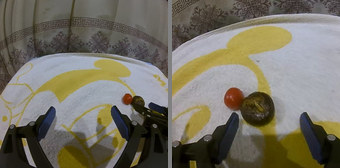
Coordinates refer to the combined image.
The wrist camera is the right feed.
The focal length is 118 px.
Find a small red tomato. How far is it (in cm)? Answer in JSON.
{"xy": [234, 98], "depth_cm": 13.7}
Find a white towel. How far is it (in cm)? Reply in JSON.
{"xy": [318, 78], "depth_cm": 14.9}
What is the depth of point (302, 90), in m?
0.14
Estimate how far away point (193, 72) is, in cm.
21.2
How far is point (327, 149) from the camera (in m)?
0.07
